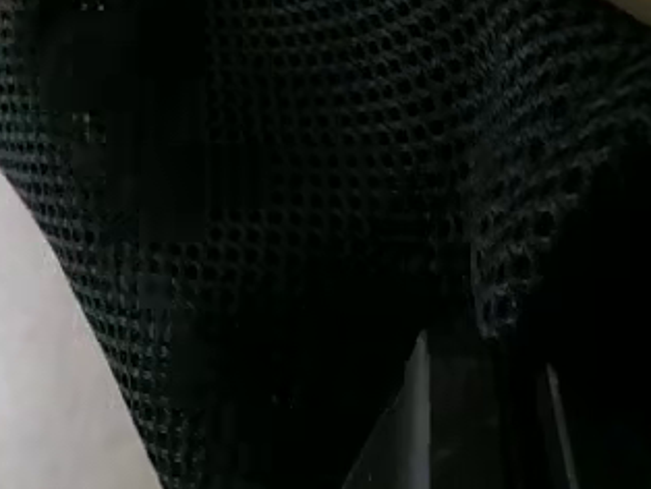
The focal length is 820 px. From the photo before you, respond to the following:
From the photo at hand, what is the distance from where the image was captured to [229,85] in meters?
0.154

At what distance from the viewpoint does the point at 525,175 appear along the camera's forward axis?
94mm

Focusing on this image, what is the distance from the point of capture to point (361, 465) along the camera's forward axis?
0.072m

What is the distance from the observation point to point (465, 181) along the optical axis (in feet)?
0.385

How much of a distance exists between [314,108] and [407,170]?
0.024 meters

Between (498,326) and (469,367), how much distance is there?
0.010 metres

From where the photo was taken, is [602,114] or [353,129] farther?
[353,129]

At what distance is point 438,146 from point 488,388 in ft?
0.182

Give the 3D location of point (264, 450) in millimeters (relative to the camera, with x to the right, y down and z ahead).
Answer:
(-9, 31, 126)

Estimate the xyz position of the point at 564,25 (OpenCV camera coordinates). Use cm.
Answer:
(3.1, -2.8, 10.3)

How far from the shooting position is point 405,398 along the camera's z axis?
76mm

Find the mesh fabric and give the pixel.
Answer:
(280, 162)

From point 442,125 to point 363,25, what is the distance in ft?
0.085

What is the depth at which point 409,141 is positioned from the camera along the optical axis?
0.127 metres

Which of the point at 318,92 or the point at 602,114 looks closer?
the point at 602,114

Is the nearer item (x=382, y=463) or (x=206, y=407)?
(x=382, y=463)

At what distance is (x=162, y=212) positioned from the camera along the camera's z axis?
15.3cm

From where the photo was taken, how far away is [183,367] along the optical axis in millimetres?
139
